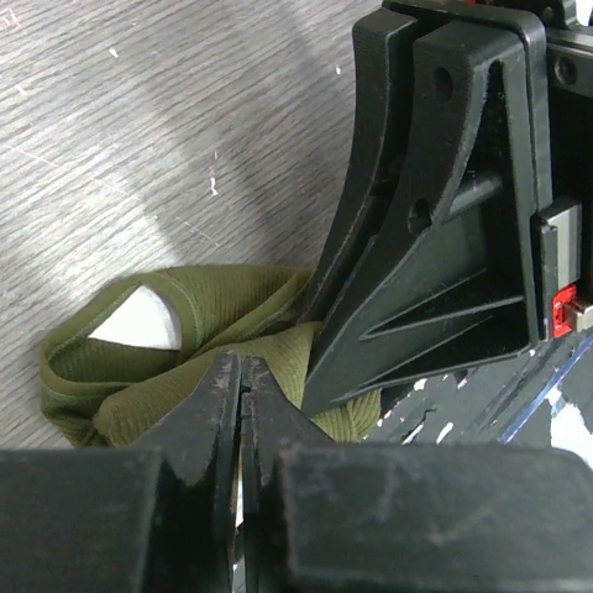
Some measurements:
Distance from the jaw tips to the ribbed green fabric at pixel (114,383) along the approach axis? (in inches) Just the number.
0.4
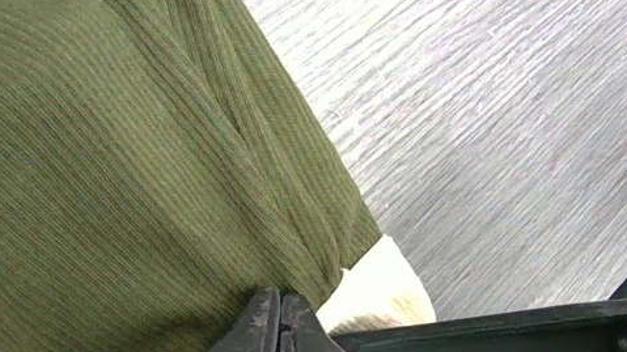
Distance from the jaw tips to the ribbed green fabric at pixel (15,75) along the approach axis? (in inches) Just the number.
0.5
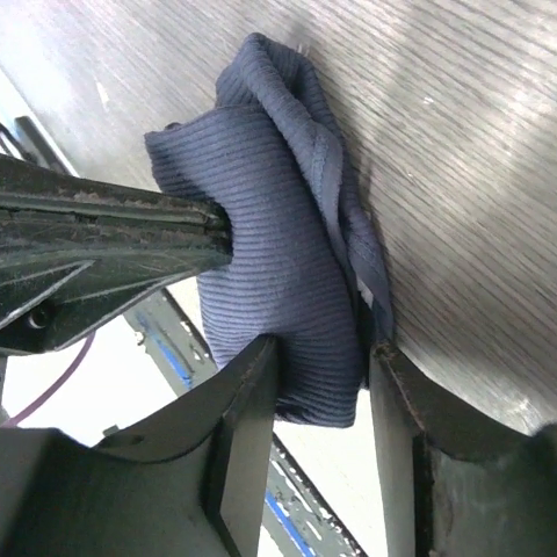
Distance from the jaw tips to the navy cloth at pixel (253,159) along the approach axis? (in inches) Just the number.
1.0
